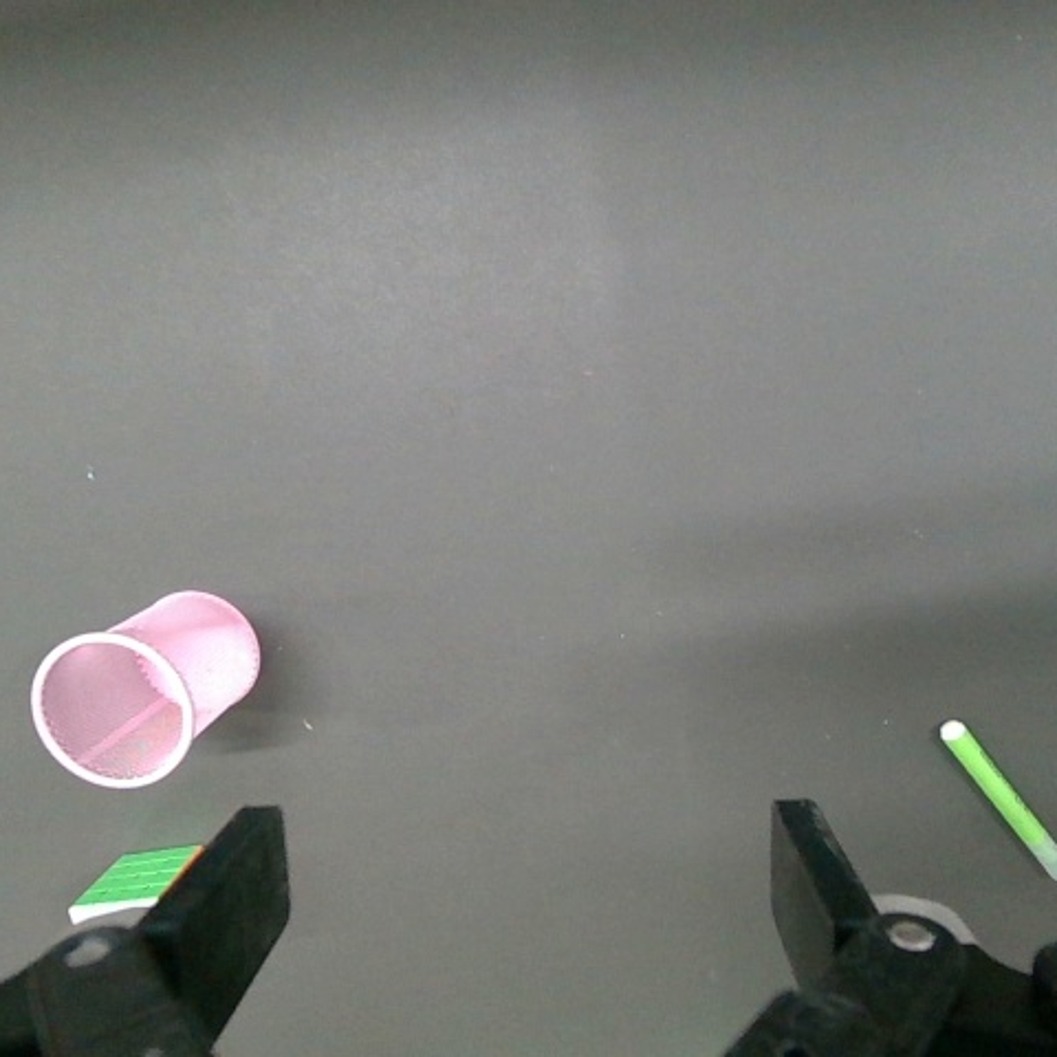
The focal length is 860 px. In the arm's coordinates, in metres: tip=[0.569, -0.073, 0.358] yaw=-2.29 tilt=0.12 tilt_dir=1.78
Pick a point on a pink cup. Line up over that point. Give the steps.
Pink cup: at (126, 694)
Going straight down, the gripper lands at: (610, 532)
Error right in the picture ≈ -0.296 m
Error up in the picture ≈ -0.090 m
Picture right, in the arm's axes = (cos(yaw), sin(yaw)) = (cos(-2.29), sin(-2.29)) = (-0.659, -0.752)
Picture up, in the arm's axes = (-sin(yaw), cos(yaw)) = (0.752, -0.659)
Move = error right × picture right + error up × picture up = -0.296 × (-0.659, -0.752) + (-0.090) × (0.752, -0.659) = (0.127, 0.282) m
New position = tip + move = (0.569, -0.073) + (0.127, 0.282) = (0.696, 0.209) m
Distance to move = √(0.127² + 0.282²) = 0.309 m
Lined up before moving (within 0.02 m)? 0.309 ≥ 0.02, so no
